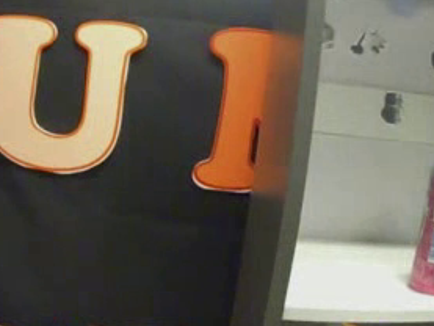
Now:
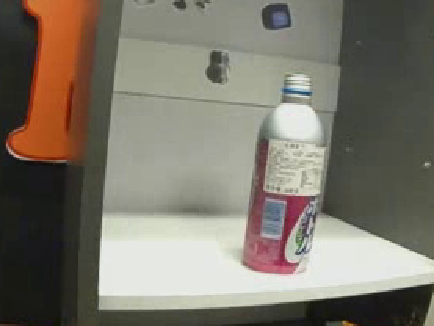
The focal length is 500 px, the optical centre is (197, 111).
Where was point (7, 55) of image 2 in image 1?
[196, 93]
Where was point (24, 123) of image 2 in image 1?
[209, 155]
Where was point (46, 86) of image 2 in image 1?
[231, 123]
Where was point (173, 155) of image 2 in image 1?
[357, 190]
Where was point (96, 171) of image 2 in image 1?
[294, 204]
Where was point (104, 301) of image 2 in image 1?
[283, 317]
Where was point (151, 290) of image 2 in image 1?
[329, 306]
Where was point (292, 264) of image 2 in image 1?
out of view
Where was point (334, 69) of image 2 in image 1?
out of view
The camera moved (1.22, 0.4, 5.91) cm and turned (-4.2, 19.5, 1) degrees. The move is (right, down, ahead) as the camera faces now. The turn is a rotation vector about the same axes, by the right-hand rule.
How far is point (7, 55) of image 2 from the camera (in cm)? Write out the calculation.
Same point in image 1: (196, 93)
Lens distortion: too large to triangulate
Estimated depth ≈ 69.8 cm
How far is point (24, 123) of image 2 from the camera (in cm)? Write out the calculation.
Same point in image 1: (209, 155)
Lens distortion: too large to triangulate
Estimated depth ≈ 71.0 cm
